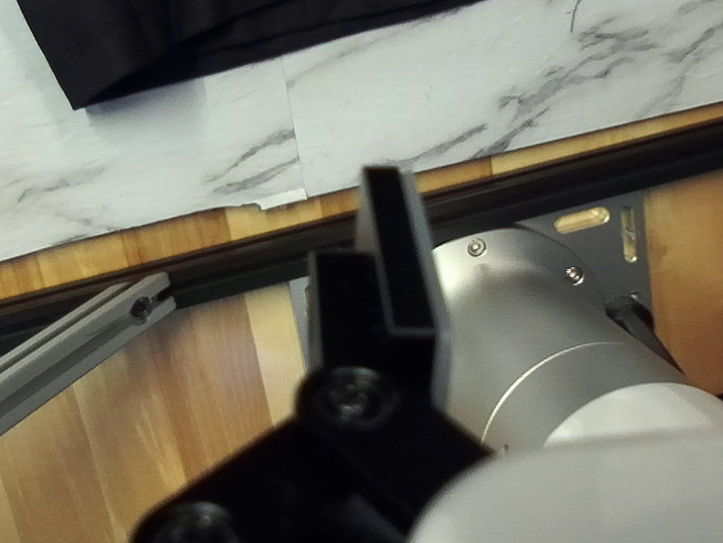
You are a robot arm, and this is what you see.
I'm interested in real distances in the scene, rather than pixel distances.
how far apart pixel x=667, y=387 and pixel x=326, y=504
30.1 cm
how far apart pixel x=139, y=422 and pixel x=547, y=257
21.6 cm
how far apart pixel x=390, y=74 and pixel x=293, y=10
5.7 cm
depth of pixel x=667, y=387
38.4 cm
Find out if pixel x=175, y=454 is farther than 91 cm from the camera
No
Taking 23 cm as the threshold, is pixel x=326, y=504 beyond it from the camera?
No
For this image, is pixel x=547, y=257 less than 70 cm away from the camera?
Yes
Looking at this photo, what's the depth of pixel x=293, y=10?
46.5 cm
